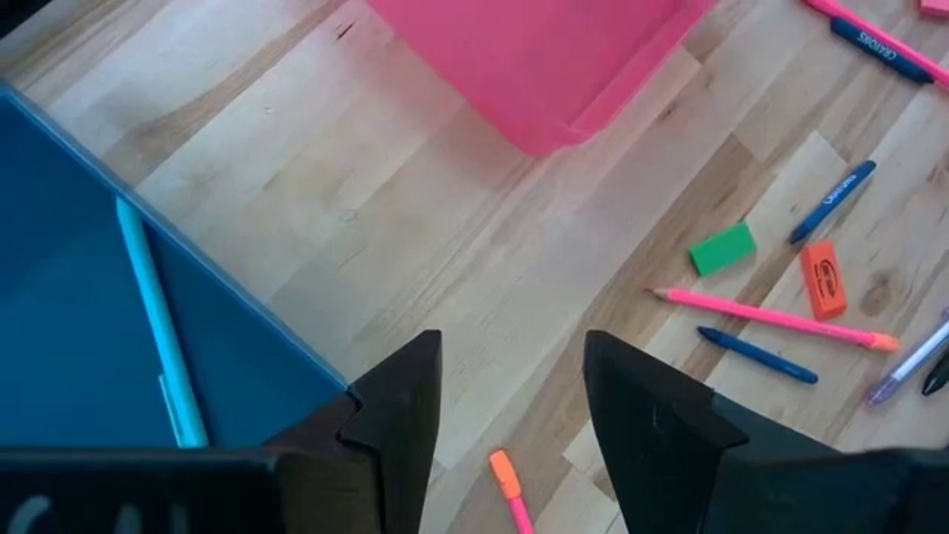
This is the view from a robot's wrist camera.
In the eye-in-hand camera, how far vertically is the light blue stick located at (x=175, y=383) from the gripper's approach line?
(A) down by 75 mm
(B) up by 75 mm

A

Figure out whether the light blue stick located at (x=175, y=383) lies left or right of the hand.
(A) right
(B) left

B

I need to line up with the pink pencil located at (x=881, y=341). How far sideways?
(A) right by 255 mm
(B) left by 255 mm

A

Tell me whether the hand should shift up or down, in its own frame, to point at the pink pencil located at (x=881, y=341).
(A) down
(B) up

A

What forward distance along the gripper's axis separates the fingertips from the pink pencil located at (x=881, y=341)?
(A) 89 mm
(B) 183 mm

B

